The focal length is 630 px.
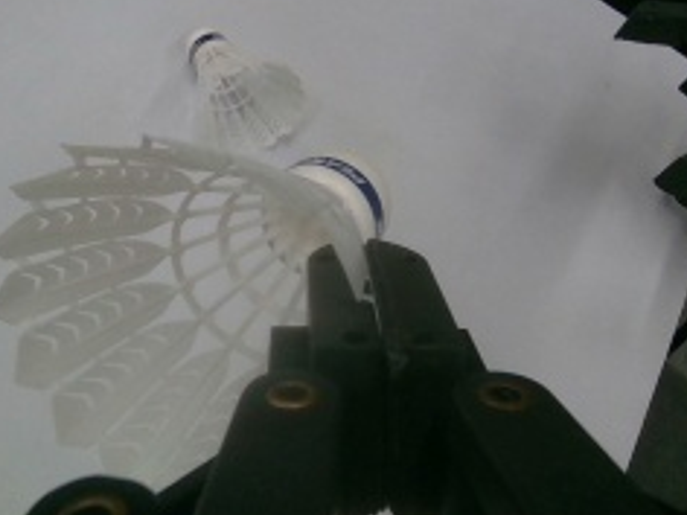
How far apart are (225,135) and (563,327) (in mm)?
228

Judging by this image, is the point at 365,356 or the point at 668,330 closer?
the point at 365,356

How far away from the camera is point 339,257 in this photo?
130 mm

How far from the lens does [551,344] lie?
1.228ft

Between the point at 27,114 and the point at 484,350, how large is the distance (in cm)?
28.4

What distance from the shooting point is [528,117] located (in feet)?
1.456

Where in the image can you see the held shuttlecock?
(179, 269)

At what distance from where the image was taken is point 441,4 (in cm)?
46.7

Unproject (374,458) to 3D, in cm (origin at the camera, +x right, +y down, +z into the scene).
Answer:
(0.4, 2.6, 8.2)

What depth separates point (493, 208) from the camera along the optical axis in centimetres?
40.3

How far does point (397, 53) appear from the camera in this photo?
0.435 m

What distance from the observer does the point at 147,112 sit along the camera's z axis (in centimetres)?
35.7

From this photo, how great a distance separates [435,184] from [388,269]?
0.290m

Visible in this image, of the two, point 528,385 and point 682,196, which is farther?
point 682,196

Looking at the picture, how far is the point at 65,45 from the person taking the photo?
1.177 feet

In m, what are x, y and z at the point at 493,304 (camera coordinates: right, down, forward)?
(0.086, 0.027, 0.374)

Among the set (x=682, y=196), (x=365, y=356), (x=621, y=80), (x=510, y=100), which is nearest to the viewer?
(x=365, y=356)

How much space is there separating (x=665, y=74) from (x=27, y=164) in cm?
46.3
